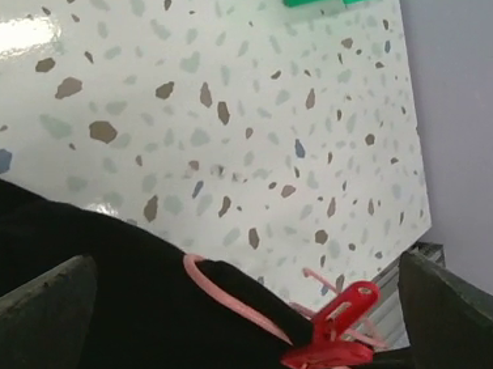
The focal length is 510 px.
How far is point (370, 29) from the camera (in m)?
0.596
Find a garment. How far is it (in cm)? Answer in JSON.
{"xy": [168, 355], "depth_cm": 21.7}
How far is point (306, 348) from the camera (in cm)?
20.0
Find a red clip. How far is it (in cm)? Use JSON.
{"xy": [327, 353], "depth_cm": 19.4}
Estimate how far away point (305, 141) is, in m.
0.521
